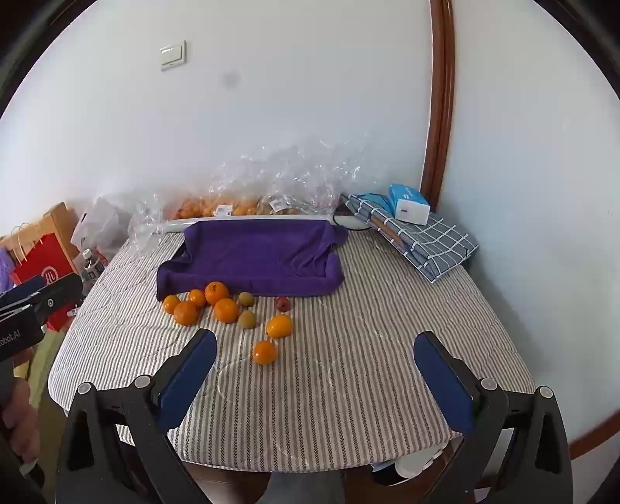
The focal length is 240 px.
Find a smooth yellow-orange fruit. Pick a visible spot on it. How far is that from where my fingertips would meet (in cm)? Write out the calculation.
Where the fingertips would meet: pixel (316, 329), depth ~ 12.9 cm
Smooth yellow-orange fruit: pixel (266, 352), depth ~ 29.6 cm
Ahead = object depth - fingertip depth = 29.6 - 12.9 = 16.7 cm
Right of the fingertips ~ -6.5 cm
Down from the fingertips ~ 8.2 cm
Distance = sqrt(ahead**2 + right**2 + down**2) = sqrt(16.7**2 + (-6.5)**2 + 8.2**2) = 19.7 cm
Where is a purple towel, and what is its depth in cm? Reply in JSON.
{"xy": [267, 256], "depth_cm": 48.9}
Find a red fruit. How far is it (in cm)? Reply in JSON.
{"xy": [283, 305], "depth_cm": 37.7}
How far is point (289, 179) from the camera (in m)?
0.619
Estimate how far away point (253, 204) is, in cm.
63.5
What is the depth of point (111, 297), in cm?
38.1
